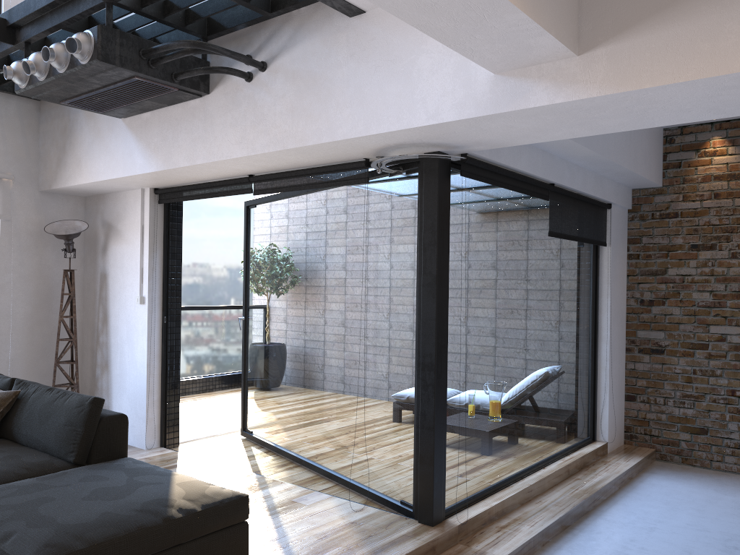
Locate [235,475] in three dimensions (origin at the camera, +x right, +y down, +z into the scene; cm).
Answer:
(-92, 128, 438)

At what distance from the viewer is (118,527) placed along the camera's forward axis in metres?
2.48

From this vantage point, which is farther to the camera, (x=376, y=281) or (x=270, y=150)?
(x=376, y=281)

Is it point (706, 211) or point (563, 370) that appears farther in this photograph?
point (706, 211)

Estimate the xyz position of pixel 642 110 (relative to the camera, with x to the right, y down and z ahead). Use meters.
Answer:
(1.12, -0.73, 2.64)

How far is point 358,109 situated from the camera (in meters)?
3.19

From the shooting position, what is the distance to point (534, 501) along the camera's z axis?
167 inches

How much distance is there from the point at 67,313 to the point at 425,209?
3573 millimetres

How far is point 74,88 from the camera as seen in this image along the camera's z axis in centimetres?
385

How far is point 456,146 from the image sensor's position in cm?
337

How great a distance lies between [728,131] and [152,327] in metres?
5.00

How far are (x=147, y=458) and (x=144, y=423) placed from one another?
35 cm

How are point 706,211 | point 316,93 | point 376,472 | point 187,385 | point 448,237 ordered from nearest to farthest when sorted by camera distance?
point 316,93 < point 448,237 < point 376,472 < point 706,211 < point 187,385

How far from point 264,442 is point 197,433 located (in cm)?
86

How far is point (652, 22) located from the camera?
92.0 inches

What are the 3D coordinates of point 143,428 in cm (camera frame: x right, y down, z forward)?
(-178, 111, 503)

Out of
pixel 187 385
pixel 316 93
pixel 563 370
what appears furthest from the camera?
pixel 187 385

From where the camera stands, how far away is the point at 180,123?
13.5 ft

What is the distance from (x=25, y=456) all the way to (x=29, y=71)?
2175mm

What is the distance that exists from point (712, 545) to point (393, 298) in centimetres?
240

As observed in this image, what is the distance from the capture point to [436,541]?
11.0ft

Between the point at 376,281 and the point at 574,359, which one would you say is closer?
the point at 376,281

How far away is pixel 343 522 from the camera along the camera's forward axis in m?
3.55
